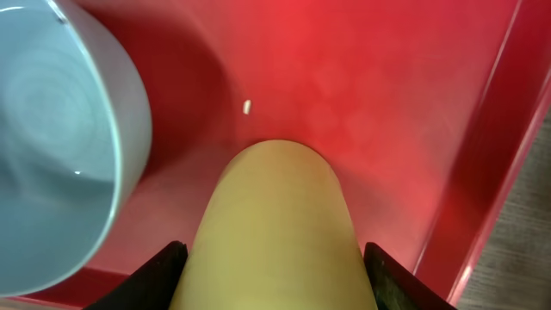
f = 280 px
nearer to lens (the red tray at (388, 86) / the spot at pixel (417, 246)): The red tray at (388, 86).
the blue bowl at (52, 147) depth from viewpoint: 13 cm.
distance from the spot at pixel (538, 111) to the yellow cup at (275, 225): 11 cm.
